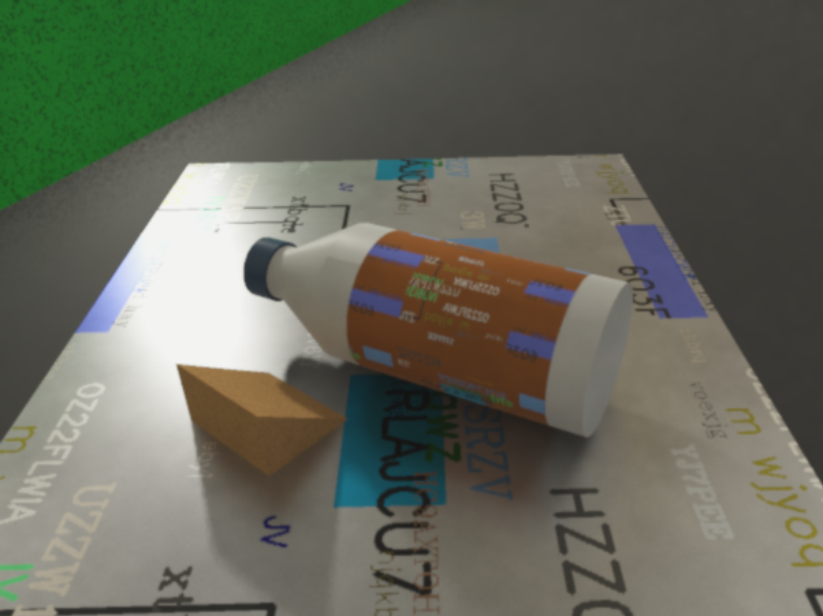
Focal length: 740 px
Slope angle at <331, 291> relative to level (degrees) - 58°
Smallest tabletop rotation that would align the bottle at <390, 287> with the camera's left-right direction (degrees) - 29°
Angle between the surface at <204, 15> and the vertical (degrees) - 0°
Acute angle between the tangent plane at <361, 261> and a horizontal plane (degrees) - 30°
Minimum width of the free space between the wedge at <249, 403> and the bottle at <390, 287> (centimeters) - 2.1 centimeters
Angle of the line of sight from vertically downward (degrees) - 57°
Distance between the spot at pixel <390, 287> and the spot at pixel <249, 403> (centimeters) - 7.2 centimeters
